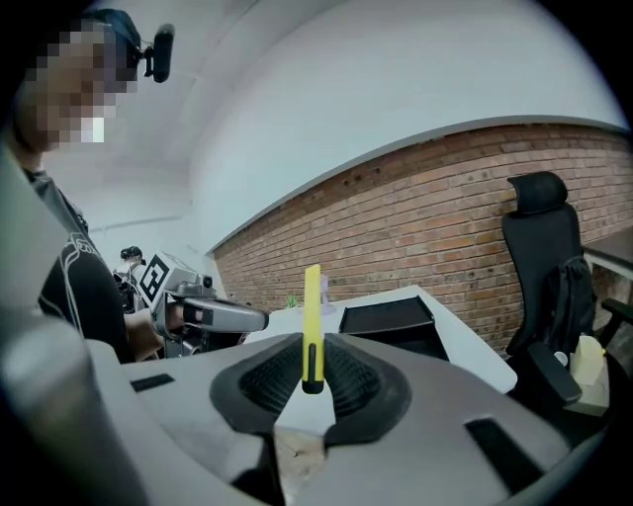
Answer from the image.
What depth would a depth sensor at the camera report for the point at (227, 227)? Approx. 133.1 cm.
distance from camera to the point at (398, 130)? Approx. 50.5 cm.
need distance the point at (316, 362) to the point at (243, 220) Approx. 128.6 cm.
depth from camera for the point at (254, 194) Approx. 103.5 cm.
Estimate the distance between the camera and the point at (272, 131). Approx. 84.2 cm.
Which lies at the greater depth: the point at (320, 160) or the point at (316, 362)? The point at (320, 160).
